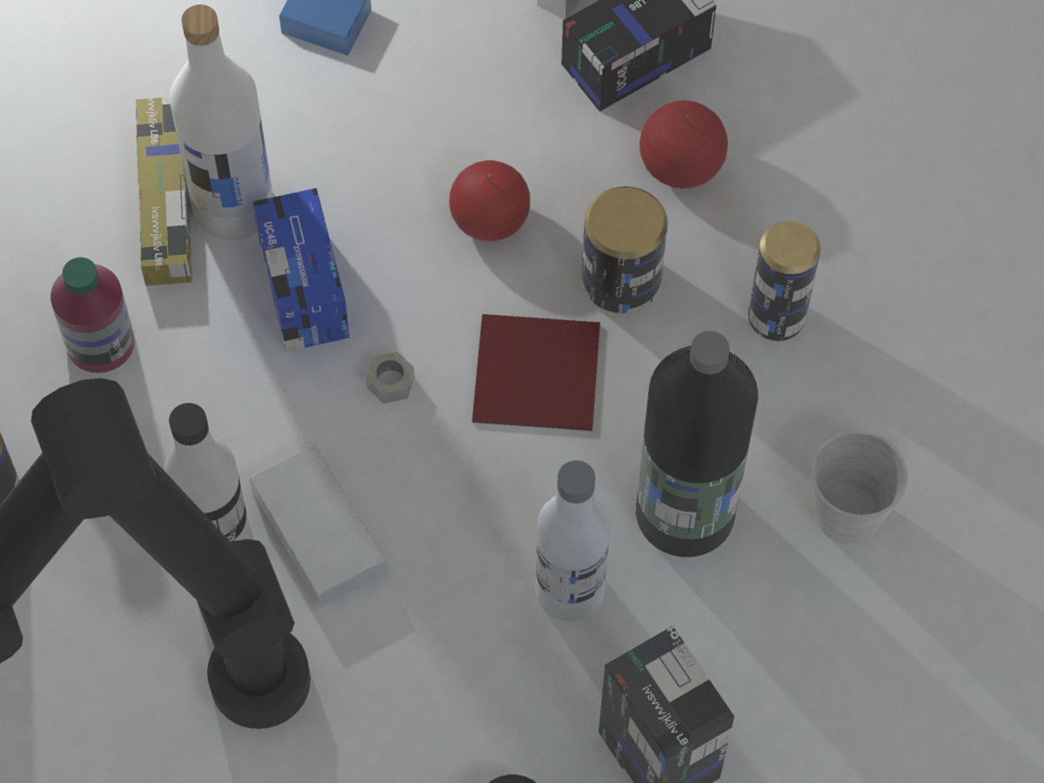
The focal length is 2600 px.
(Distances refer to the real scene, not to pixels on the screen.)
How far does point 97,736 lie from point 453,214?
1.878ft

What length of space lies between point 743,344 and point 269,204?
0.448 metres

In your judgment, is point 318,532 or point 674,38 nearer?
point 318,532

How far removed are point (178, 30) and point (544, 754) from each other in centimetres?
81.2

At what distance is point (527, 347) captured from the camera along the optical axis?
2361 millimetres

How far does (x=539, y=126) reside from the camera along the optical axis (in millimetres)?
2473

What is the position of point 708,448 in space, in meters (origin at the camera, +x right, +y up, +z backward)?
(0.149, -0.045, -2.077)

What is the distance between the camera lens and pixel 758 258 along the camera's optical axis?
2.281 meters

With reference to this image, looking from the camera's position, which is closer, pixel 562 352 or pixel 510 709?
pixel 510 709

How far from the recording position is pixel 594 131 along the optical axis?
247.1 cm

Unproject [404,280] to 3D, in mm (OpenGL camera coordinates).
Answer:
(-109, 102, -2397)

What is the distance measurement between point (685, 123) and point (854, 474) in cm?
36.2

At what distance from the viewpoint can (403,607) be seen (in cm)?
225.2

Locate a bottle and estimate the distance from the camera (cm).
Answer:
(695,446), 207.5 cm

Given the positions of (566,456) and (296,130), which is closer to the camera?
(566,456)

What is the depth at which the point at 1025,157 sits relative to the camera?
2.460 meters

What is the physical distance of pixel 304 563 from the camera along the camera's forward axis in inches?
88.17

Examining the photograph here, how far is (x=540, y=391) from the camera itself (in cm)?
234.1
